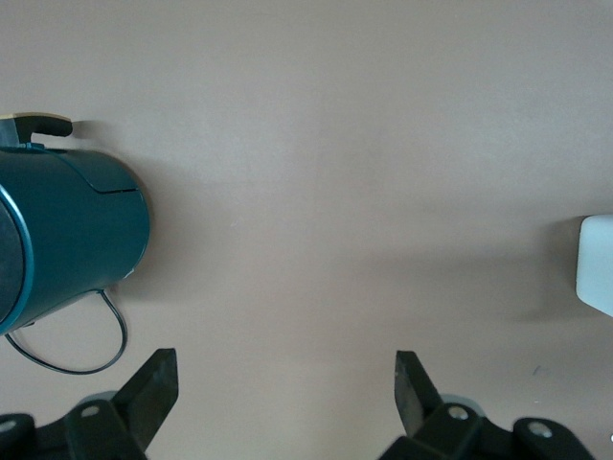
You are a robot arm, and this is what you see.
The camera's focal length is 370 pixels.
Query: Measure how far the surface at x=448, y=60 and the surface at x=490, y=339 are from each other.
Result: 44.9 centimeters
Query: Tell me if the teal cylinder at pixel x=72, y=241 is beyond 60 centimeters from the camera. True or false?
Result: False
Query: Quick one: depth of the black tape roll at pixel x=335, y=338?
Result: I don't see a black tape roll.
